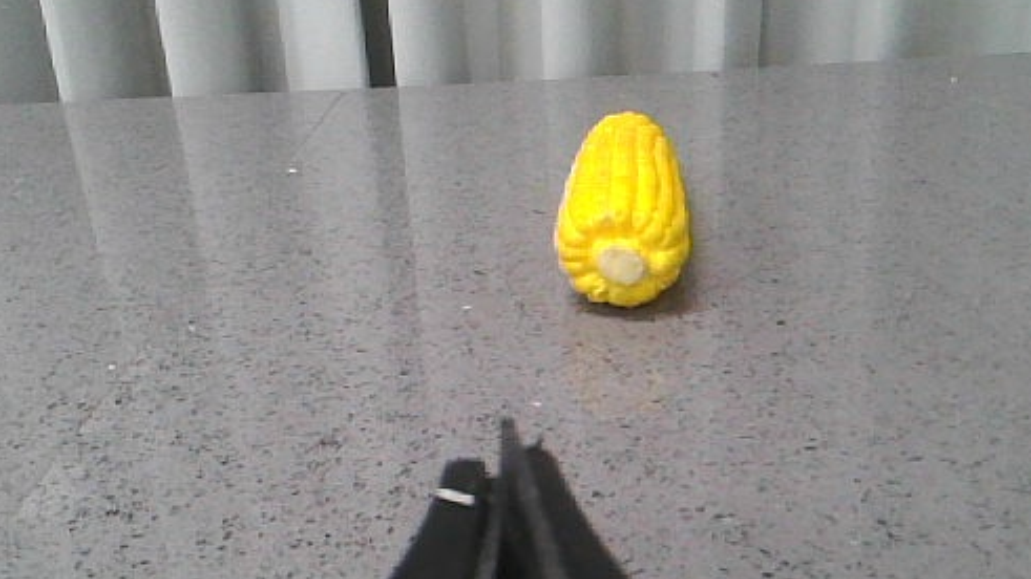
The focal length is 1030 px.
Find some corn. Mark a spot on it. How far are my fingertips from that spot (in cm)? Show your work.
Where the fingertips would meet: at (511, 536), depth ≈ 11.7 cm
Corn: at (622, 210), depth ≈ 37.4 cm
Forward = object depth − fingertip depth = 37.4 − 11.7 = 25.7 cm
Right of the fingertips ≈ 4.7 cm
Down from the fingertips ≈ -4.7 cm
Distance = √(forward² + right² + down²) = √(25.7² + 4.7² + (-4.7)²) = 26.5 cm
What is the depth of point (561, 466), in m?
0.303
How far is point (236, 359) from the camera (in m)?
0.382
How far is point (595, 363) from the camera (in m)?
0.359
